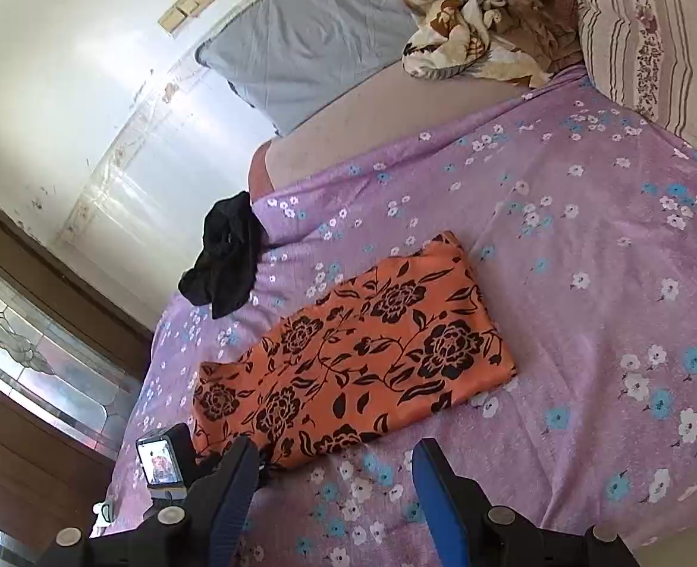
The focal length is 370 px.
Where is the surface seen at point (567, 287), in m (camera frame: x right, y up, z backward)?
(0.232, 0.005, -0.340)

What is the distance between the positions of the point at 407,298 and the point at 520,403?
0.660 ft

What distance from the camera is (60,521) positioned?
68.1 cm

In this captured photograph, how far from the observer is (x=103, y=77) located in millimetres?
843

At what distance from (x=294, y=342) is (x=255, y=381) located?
88mm

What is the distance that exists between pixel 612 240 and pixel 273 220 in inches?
28.73

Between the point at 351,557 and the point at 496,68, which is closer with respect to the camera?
the point at 351,557

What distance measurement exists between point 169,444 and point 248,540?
0.541 feet

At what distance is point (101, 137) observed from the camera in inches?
38.35

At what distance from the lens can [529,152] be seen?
0.537 metres

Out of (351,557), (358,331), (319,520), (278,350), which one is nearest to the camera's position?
(351,557)

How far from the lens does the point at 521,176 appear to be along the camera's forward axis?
20.07 inches

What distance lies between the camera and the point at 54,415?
0.876 meters

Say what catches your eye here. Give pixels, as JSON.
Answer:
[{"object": "striped pillow", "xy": [681, 59]}]

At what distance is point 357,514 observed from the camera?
29.7cm

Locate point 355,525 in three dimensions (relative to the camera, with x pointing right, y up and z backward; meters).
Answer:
(0.010, -0.227, -0.290)

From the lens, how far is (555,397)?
0.878 feet

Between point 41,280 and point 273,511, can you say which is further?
point 41,280
